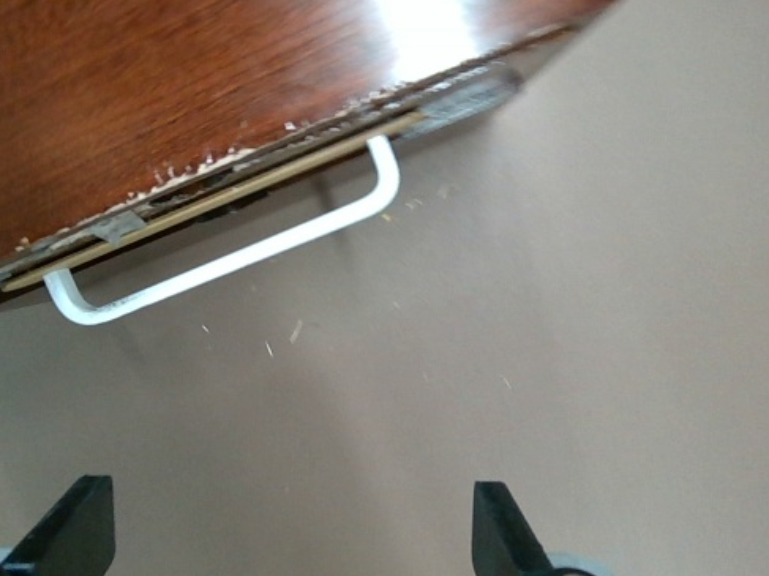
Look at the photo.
1. how far to the white handle from gripper tips in each direction
Options: left 11 cm, then up 4 cm, then forward 12 cm | left 11 cm, then down 4 cm, then forward 12 cm | right 11 cm, then up 4 cm, then forward 12 cm | right 11 cm, then down 4 cm, then forward 12 cm
left 11 cm, then up 4 cm, then forward 12 cm
